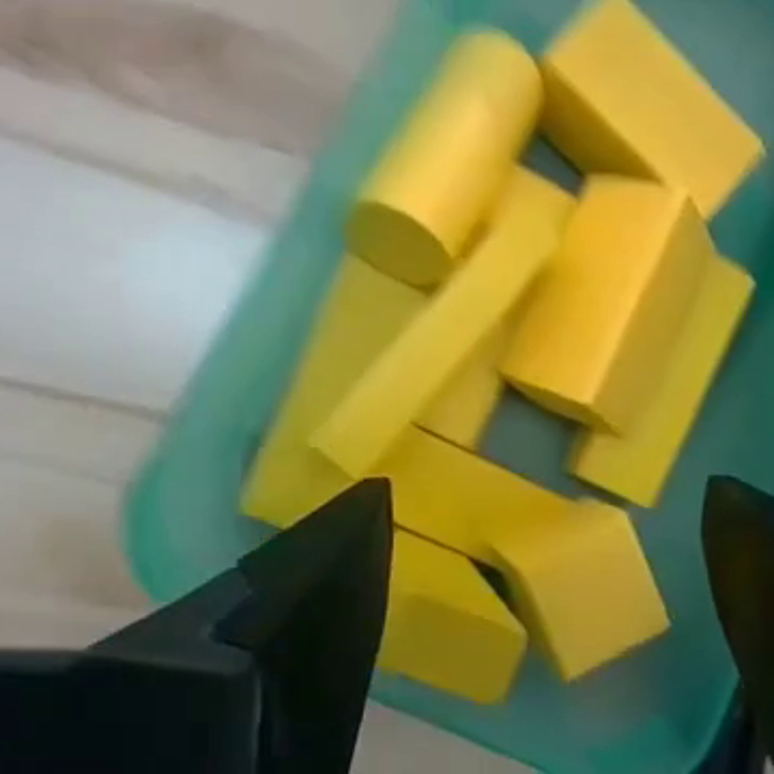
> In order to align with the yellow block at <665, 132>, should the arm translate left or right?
Right.
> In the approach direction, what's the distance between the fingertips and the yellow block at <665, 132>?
3.9 inches.
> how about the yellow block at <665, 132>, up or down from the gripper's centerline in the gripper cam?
Up.
